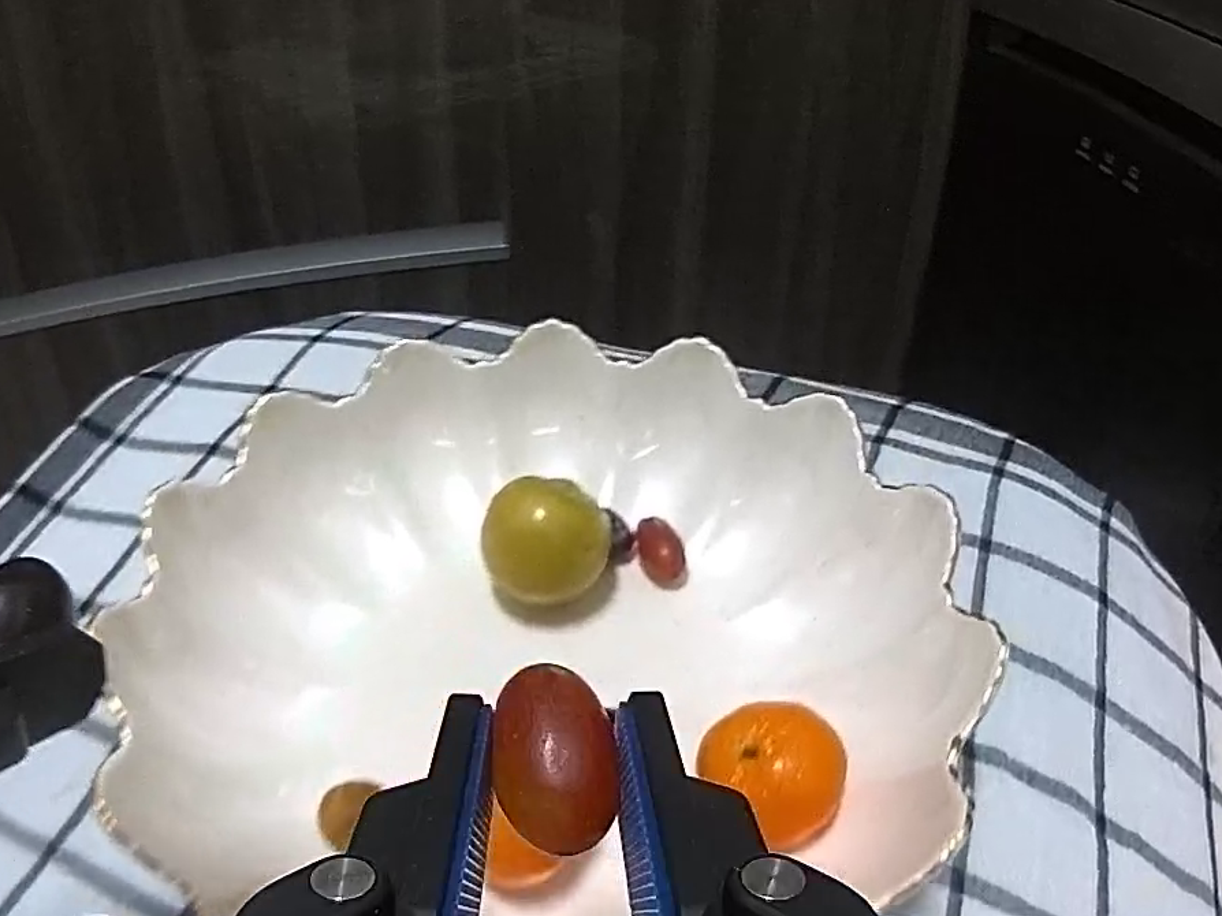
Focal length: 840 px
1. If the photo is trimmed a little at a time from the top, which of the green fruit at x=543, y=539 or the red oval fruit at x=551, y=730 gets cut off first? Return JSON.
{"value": "the green fruit"}
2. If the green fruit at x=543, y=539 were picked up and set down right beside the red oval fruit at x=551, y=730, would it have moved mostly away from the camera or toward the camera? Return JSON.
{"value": "toward the camera"}
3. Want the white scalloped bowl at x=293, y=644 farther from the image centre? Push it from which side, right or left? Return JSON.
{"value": "right"}
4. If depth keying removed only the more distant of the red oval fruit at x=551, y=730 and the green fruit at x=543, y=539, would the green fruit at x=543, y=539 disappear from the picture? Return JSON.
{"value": "yes"}
